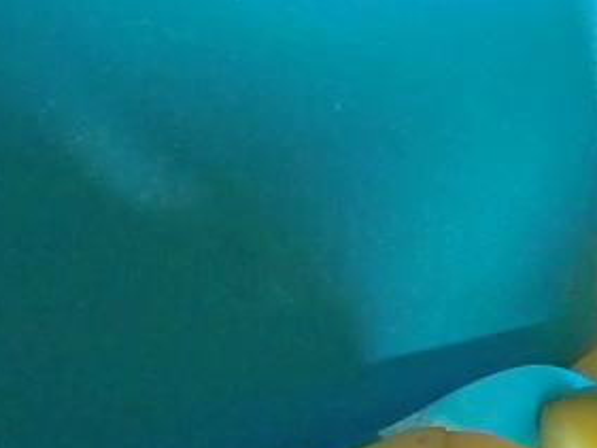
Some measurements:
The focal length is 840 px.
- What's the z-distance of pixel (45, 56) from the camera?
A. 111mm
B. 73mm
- B.
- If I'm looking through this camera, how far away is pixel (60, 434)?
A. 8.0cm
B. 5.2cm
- A.
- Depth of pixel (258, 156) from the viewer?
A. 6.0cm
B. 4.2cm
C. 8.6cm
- C.
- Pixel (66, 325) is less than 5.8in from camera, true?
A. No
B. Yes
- B.
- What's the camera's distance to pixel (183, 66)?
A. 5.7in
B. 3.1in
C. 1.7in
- B.
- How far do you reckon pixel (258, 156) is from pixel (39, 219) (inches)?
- 0.8in
